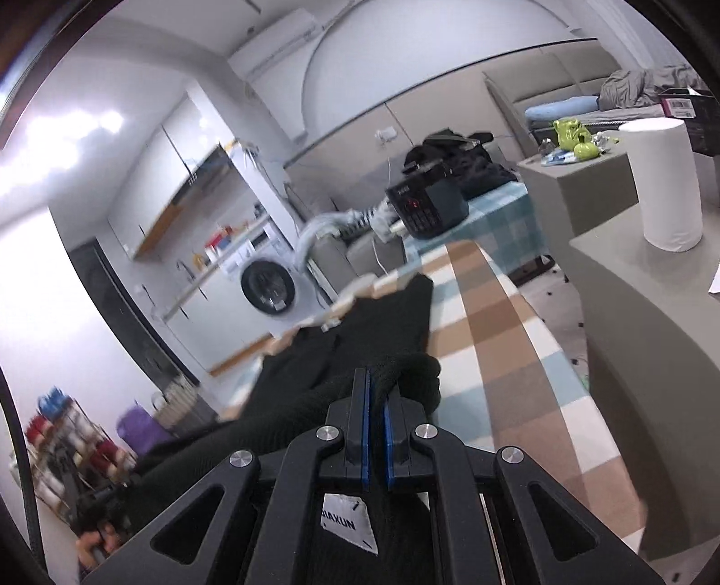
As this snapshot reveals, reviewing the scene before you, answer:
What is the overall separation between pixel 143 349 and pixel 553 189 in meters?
3.851

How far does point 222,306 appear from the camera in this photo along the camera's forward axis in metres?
2.612

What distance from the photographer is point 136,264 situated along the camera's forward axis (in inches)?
102.74

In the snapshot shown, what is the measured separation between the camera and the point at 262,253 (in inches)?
89.03

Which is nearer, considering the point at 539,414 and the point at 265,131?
the point at 539,414

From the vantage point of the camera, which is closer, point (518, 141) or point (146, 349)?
point (518, 141)

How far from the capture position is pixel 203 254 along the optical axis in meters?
2.826

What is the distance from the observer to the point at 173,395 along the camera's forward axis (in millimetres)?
1413

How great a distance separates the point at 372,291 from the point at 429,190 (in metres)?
0.543

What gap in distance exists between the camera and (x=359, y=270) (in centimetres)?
194.2

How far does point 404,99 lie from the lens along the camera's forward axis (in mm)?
2247

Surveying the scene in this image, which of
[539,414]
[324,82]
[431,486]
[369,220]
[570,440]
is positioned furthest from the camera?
[324,82]

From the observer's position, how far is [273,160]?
224.3 cm

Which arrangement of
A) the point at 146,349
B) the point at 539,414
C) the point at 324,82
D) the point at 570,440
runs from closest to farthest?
the point at 570,440 < the point at 539,414 < the point at 324,82 < the point at 146,349

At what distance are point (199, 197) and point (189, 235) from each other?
1.570ft

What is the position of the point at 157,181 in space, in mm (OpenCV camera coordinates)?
(-2158, -1217, 2203)

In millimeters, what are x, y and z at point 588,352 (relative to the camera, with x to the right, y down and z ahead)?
(368, 92, 327)

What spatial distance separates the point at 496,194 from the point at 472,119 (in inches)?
70.79

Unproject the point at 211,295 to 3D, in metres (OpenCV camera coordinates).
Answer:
(-1.525, 0.012, 2.566)

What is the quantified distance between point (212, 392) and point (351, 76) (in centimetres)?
365.9

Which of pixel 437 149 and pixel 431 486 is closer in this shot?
pixel 431 486

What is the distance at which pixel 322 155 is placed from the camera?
250.3 centimetres

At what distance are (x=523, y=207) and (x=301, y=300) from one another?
6.275 feet
